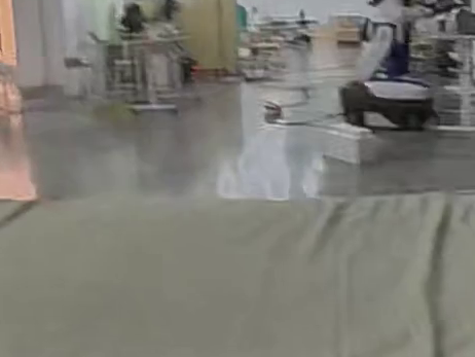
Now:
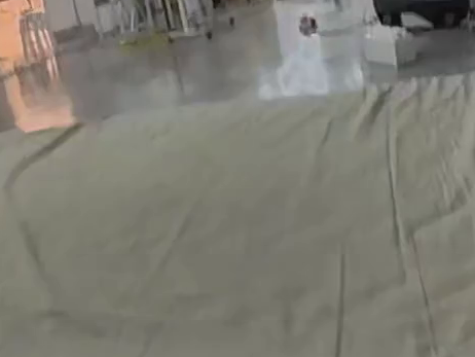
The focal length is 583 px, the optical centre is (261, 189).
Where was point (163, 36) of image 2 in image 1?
[130, 107]
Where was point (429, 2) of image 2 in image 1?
[394, 102]
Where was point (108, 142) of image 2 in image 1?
[59, 227]
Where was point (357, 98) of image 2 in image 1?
[312, 210]
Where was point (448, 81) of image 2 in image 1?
[405, 201]
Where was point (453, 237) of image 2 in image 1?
out of view
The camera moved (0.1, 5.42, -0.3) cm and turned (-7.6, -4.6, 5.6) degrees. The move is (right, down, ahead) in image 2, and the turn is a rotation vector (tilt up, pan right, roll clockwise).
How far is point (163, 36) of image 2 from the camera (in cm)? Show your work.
Match in image 1: (130, 107)
Lens distortion: small
With the camera's turn undone = (130, 107) rotated by (7.6, 4.6, -5.6) degrees = (164, 39)
Shift in y = 39 - 36 = 3 px, too small to triangulate
Depth by eye ≈ 610.0 cm
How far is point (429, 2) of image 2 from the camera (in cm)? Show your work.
Match in image 1: (394, 102)
Lens distortion: too large to triangulate
Depth by eye ≈ 398.0 cm
